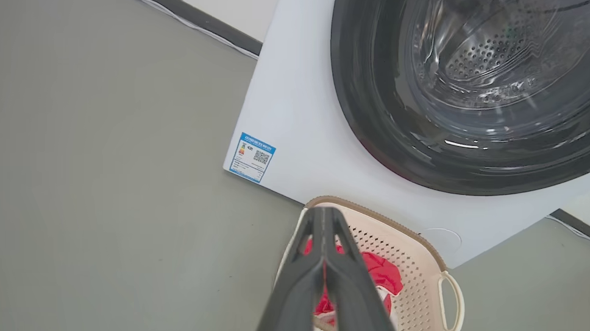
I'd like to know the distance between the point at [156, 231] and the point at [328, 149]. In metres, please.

0.352 metres

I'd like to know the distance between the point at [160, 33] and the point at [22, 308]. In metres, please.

0.746 metres

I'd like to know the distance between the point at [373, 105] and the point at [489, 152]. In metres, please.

0.227 metres

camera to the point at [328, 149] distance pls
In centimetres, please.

59.8 centimetres

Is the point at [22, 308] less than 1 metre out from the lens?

yes

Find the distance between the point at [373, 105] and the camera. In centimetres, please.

49.2 centimetres

